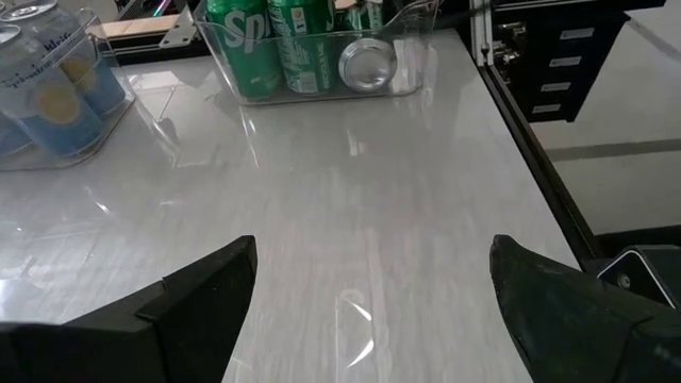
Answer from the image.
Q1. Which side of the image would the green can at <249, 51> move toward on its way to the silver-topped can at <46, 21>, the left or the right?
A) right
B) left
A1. B) left

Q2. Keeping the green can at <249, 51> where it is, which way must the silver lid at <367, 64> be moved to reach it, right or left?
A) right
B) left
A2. B) left

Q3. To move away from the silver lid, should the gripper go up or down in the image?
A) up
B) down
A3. B) down

